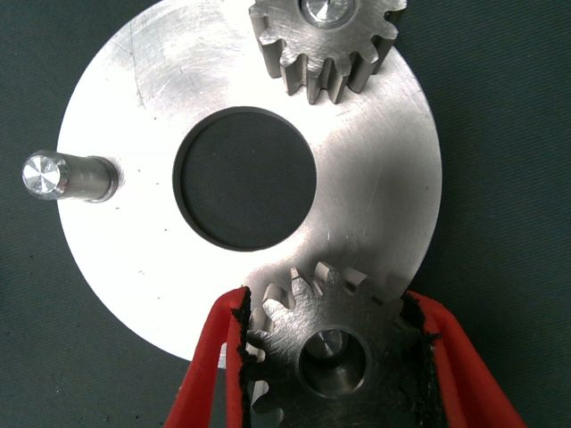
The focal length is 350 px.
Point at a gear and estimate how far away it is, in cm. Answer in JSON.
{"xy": [327, 45], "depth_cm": 9.0}
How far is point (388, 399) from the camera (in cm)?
7.8
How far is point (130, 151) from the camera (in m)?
0.12
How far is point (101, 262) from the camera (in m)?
0.12
